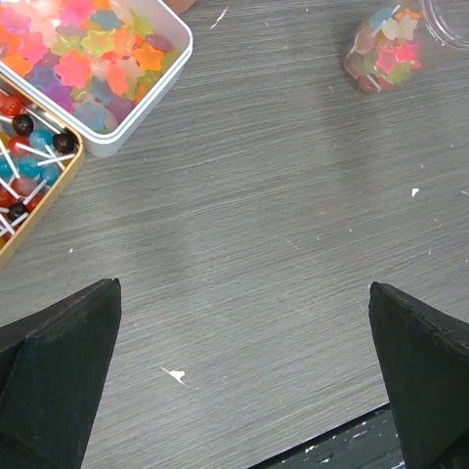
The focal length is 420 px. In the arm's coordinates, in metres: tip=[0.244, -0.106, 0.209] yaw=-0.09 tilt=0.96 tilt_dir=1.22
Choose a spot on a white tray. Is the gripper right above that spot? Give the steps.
White tray: at (129, 132)
Where the gripper would land: (164, 268)
Error right in the image ≈ -0.030 m
Error up in the image ≈ 0.096 m
Image right, in the arm's axes = (cos(yaw), sin(yaw)) = (cos(-0.09), sin(-0.09)) = (0.996, -0.090)
Image up, in the arm's axes = (-sin(yaw), cos(yaw)) = (0.090, 0.996)
Move = error right · image right + error up · image up = -0.030 · (0.996, -0.090) + 0.096 · (0.090, 0.996) = (-0.021, 0.098) m
Goal = tip + move = (0.244, -0.106) + (-0.021, 0.098) = (0.223, -0.008) m
Distance to move = √((-0.021)² + 0.098²) = 0.100 m
Lined up (within 0.02 m)? 0.100 ≥ 0.02, so no
